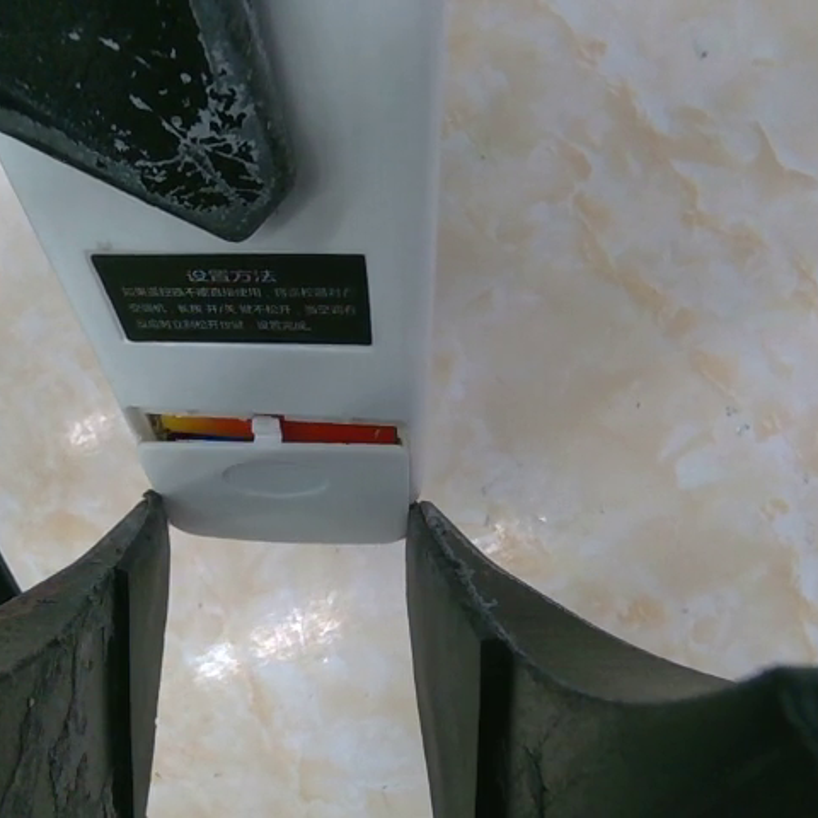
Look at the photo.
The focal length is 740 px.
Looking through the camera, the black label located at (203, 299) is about 10.1 centimetres away.
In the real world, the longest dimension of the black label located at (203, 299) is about 3.6 centimetres.
